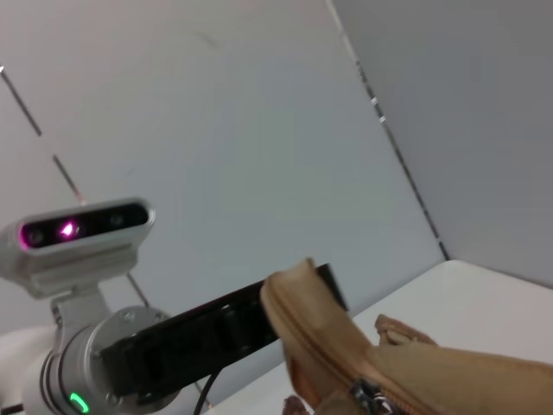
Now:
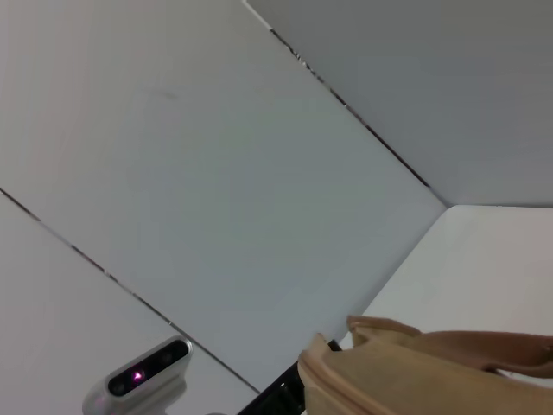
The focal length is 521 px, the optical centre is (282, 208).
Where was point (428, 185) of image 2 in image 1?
[437, 234]
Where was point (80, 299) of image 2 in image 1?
[42, 216]
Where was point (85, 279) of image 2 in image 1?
[54, 197]
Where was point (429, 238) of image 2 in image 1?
[420, 283]
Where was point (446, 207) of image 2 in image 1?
[446, 258]
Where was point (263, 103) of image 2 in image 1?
[303, 87]
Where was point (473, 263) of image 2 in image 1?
[462, 322]
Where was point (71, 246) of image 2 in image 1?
[53, 158]
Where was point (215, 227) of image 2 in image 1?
[209, 194]
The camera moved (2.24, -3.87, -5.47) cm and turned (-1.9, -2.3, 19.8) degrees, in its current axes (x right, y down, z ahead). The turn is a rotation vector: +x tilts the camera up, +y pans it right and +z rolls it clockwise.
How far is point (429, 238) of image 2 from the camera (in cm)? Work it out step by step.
Same point in image 1: (420, 283)
Lens distortion: small
With the camera's turn undone = (420, 283) rotated by (1.9, 2.3, -19.8) degrees = (456, 211)
Parallax in x = 456 − 429 = 27 px
Pixels from centre = 456 − 282 = 174 px
Depth = (focal length × move right − pixels from centre × move ahead) / parallax = (521 × 2.24 − 174 × (-5.47)) / 27 = (1167.04 − (-951.78)) / 27 = 2118.82 / 27 = 78.5 cm
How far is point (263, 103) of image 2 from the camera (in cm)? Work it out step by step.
Same point in image 1: (303, 87)
Lens distortion: small
With the camera's turn undone = (303, 87) rotated by (1.9, 2.3, -19.8) degrees = (278, 65)
Parallax in y = 65 − 103 = -38 px
Pixels from centre = 65 − 208 = -143 px
Depth = (focal length × move down − pixels from centre × move ahead) / parallax = (521 × (-3.87) − (-143) × (-5.47)) / (-38) = (-2016.27 − 782.21) / (-38) = -2798.48 / (-38) = 73.6 cm
